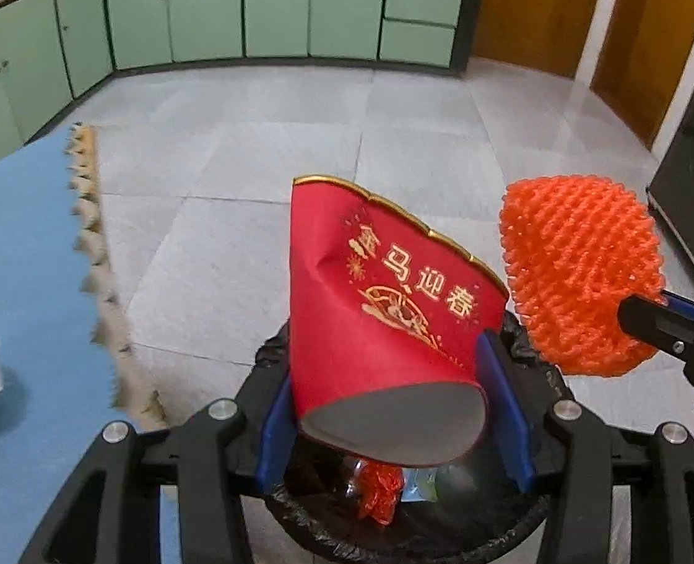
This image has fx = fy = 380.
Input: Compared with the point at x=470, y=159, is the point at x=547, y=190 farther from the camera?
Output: No
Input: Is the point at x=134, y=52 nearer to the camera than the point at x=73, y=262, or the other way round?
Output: point at x=73, y=262
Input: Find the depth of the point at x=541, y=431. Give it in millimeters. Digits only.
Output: 68
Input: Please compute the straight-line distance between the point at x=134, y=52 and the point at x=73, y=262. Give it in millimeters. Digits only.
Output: 2349
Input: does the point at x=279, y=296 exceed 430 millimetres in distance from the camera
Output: Yes
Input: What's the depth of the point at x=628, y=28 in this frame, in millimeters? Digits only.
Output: 1527
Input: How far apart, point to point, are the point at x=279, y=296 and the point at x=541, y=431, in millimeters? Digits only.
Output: 781
